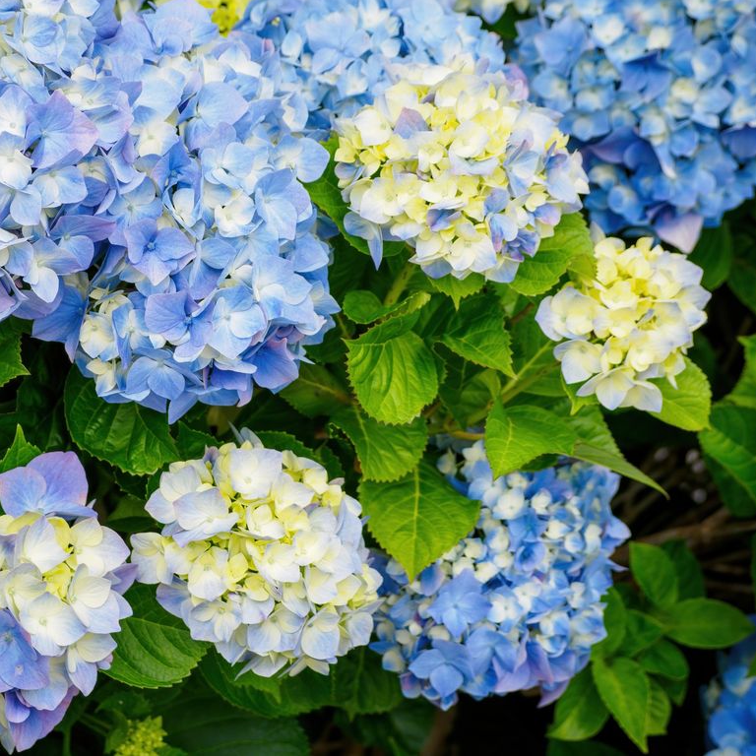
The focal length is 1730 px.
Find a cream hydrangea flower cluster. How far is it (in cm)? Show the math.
Position in the image: (261, 559)
Edge pixels: (161, 473), (364, 644)
Span in the image = sqrt((364 - 161)^2 + (644 - 473)^2) = 265 px
True span ≈ 12.0 cm
Depth = focal length * true span / span in the image = 1730 * 12.0 / 265 = 78.3 cm
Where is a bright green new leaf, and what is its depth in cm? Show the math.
Position in the image: (417, 516)
Edge pixels: (364, 509), (474, 524)
Span in the image = sqrt((474 - 364)^2 + (524 - 509)^2) = 111 px
True span ≈ 5.5 cm
Depth = focal length * true span / span in the image = 1730 * 5.5 / 111 = 85.7 cm
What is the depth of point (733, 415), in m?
0.983
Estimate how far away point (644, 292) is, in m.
0.820
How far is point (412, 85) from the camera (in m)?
0.818
